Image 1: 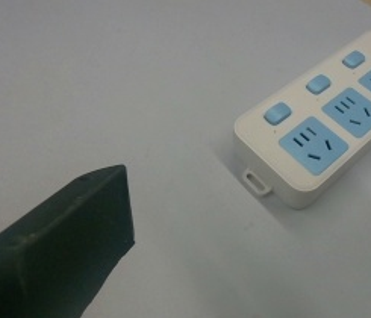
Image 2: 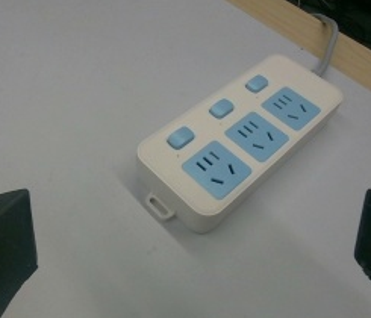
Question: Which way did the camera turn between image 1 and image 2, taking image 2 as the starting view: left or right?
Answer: Left.

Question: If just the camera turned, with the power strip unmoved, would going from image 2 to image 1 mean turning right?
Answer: No.

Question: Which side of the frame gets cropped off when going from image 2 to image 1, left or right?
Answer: Right.

